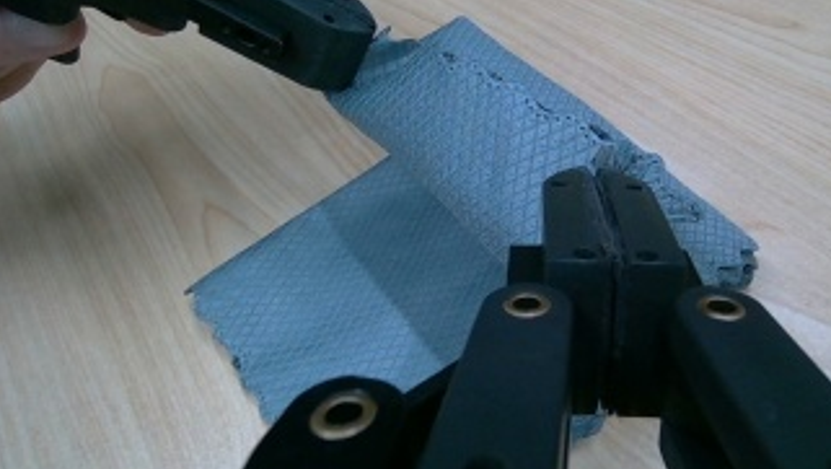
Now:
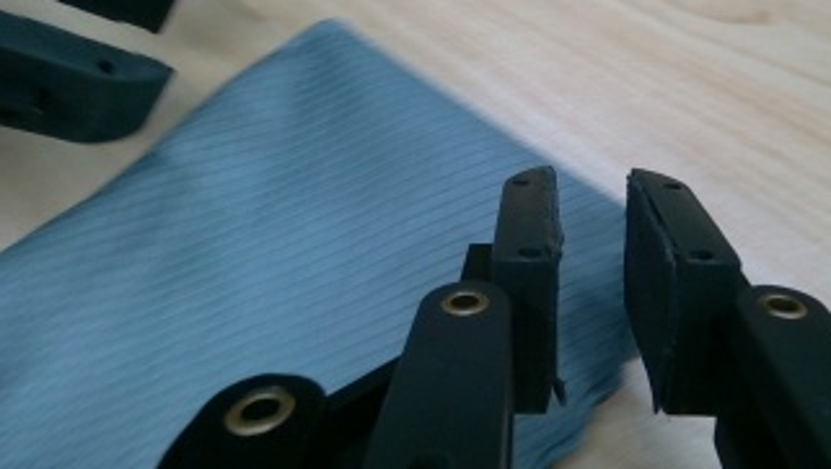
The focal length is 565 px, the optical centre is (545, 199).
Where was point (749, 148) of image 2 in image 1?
out of view
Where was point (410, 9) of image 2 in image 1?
[601, 49]
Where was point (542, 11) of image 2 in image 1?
[697, 52]
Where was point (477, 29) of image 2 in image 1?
[650, 63]
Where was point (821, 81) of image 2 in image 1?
out of view
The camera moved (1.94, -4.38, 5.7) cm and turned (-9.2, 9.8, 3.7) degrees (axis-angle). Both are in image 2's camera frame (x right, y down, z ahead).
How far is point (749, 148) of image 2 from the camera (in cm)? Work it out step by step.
Same point in image 1: out of view, so can't triangulate
Depth ≈ 14.7 cm
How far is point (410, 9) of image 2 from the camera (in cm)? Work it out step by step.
Same point in image 1: (601, 49)
Lens distortion: small
With the camera's turn undone = (601, 49) rotated by (9.2, -9.8, -3.7) degrees = (491, -54)
Parallax in x = 491 − 410 = 81 px
Pixels from centre = 491 − 545 = -54 px
Depth = (focal length × move right − pixels from centre × move ahead) ÷ parallax = (565 × 1.94 − (-54) × 5.7) ÷ 81 = (1096.1 − (-307.8)) ÷ 81 = 1403.9 ÷ 81 = 17.3 cm
